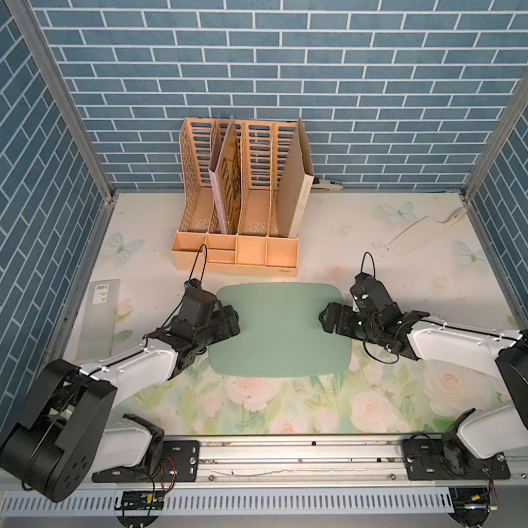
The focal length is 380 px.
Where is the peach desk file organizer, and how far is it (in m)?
(241, 199), 1.062 m
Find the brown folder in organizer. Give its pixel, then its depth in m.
(227, 196), 0.959 m
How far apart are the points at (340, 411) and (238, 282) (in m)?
0.395
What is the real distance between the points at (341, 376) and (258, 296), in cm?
28.2
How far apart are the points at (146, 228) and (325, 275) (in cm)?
55.4
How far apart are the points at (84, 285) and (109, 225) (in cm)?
20.8
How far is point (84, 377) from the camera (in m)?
0.477
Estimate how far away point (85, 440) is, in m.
0.429
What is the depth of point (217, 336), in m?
0.824
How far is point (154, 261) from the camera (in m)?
1.065
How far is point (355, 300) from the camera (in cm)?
74.4
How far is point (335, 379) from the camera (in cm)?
85.9
